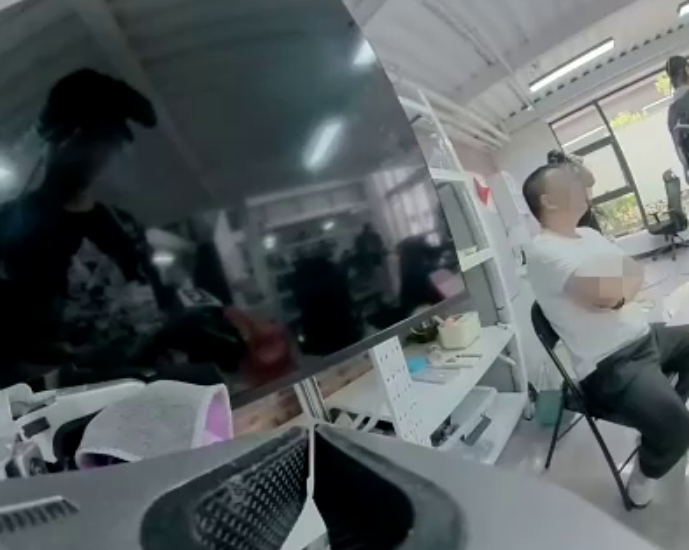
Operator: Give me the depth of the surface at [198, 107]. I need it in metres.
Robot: Its depth is about 0.243 m.
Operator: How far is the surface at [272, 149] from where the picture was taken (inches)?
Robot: Looks like 10.9 in.
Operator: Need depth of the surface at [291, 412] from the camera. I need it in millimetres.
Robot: That's 1174 mm.
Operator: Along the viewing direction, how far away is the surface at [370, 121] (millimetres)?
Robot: It's 354 mm away.
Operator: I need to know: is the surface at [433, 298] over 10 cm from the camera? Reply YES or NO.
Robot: YES
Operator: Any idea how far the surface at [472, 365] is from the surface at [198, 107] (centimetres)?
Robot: They're about 121.4 cm apart.
